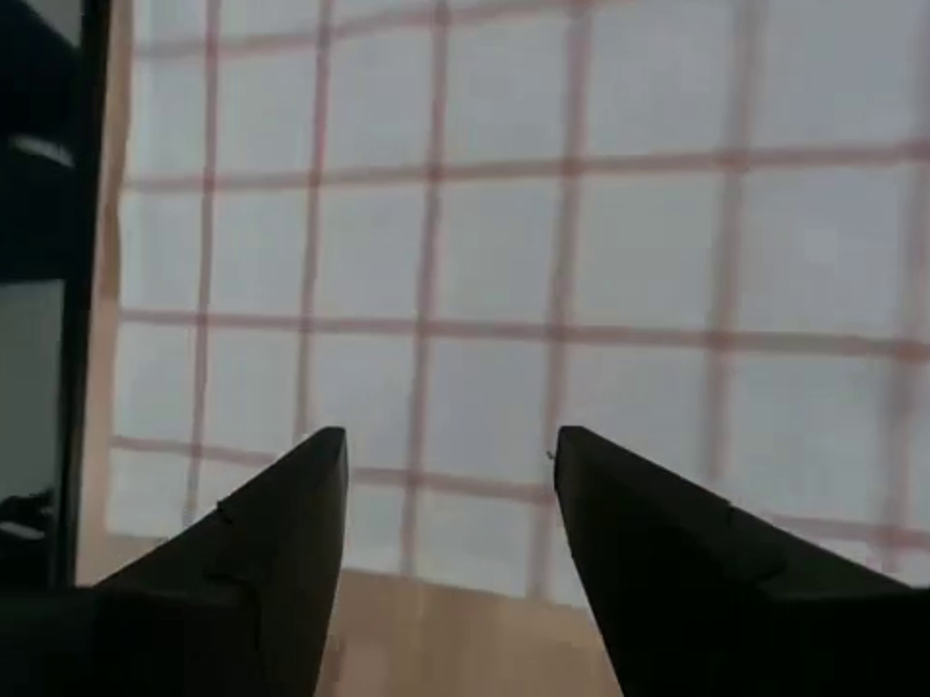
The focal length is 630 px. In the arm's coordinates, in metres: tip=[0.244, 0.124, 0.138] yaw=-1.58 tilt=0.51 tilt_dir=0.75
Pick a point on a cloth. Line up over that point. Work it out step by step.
Cloth: pixel (506, 219)
Spot straight below the gripper: (557, 399)
Offset right in the image ~ -0.020 m
Offset up in the image ~ 0.072 m
Image right, in the arm's axes = (cos(yaw), sin(yaw)) = (cos(-1.58), sin(-1.58)) = (-0.009, -1.000)
Image up, in the arm's axes = (-sin(yaw), cos(yaw)) = (1.000, -0.009)
Move = offset right * image right + offset up * image up = -0.020 * (-0.009, -1.000) + 0.072 * (1.000, -0.009) = (0.072, 0.019) m
New position = tip + move = (0.244, 0.124) + (0.072, 0.019) = (0.316, 0.143) m
Distance to move = sqrt(0.072**2 + 0.019**2) = 0.074 m
Lined up to begin with (within 0.02 m)? 0.074 >= 0.02, so no
